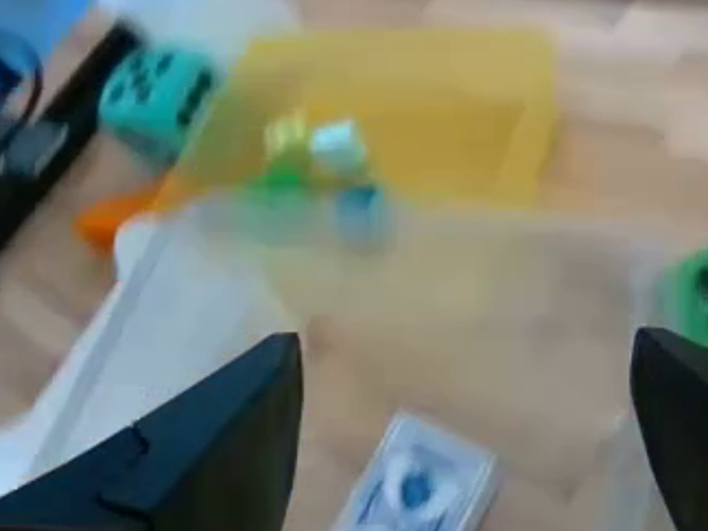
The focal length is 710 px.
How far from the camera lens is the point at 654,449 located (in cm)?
9.7

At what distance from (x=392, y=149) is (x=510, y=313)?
0.17 metres

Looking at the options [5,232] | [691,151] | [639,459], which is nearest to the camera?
[639,459]

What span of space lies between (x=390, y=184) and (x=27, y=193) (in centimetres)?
37.5

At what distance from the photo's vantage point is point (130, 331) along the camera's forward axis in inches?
13.96

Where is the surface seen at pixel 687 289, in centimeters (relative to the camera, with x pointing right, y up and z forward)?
(14.7, -1.1, 30.2)

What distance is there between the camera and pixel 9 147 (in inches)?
28.67

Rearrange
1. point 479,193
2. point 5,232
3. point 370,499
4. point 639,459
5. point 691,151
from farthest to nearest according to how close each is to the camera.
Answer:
point 5,232 > point 479,193 > point 691,151 > point 370,499 > point 639,459

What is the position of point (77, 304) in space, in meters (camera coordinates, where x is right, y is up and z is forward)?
(-0.225, -0.032, 0.607)

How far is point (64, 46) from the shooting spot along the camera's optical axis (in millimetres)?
825

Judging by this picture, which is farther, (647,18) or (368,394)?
(647,18)

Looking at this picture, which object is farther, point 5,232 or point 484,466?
point 5,232

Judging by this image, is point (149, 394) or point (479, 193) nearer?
point (149, 394)

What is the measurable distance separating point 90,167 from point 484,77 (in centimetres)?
39.5

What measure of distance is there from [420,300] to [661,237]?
153 millimetres

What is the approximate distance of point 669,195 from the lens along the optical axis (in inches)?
16.42

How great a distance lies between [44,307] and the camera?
2.047 feet

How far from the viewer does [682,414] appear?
0.288ft

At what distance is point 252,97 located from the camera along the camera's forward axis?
1.872 feet

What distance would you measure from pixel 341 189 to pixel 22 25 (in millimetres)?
2802

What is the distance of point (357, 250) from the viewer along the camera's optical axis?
0.49 m

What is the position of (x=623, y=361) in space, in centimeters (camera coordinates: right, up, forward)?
(14.9, -5.3, 38.2)

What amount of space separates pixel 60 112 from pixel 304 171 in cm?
35.1
